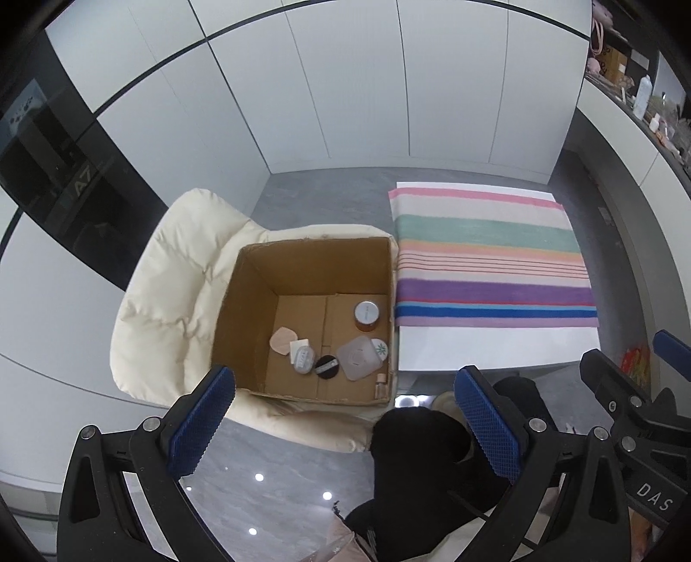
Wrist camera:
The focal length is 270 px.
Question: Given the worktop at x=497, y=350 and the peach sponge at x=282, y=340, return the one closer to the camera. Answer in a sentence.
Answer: It looks like the worktop is nearer.

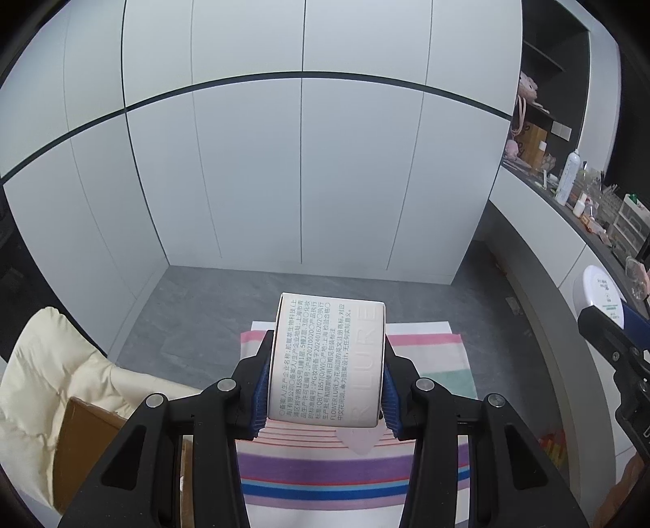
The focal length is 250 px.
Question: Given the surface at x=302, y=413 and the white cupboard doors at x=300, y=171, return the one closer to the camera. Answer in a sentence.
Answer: It looks like the surface at x=302, y=413 is nearer.

